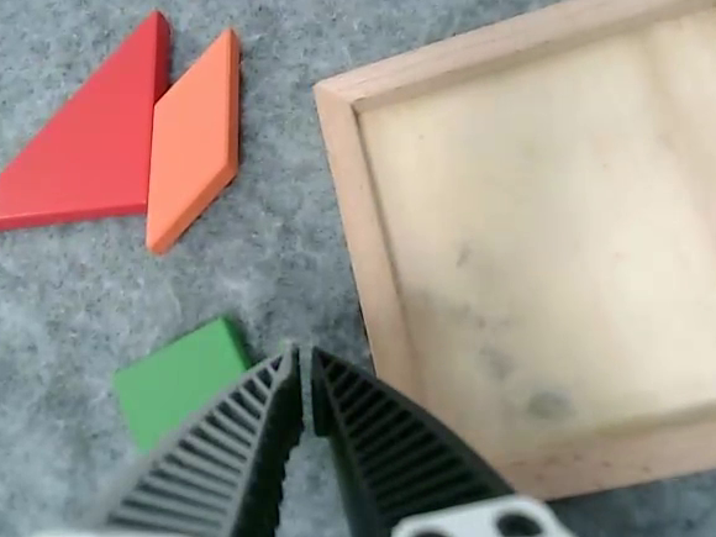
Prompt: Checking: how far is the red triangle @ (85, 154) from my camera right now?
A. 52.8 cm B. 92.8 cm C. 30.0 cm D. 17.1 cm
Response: D

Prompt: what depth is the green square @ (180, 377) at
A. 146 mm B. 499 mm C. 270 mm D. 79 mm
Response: A

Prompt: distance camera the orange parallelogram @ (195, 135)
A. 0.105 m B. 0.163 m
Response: B

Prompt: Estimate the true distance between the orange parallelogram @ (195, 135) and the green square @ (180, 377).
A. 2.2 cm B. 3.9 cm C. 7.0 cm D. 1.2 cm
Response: C

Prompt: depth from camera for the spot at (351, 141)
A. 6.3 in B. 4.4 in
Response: A

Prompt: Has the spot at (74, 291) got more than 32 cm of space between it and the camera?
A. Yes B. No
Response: B

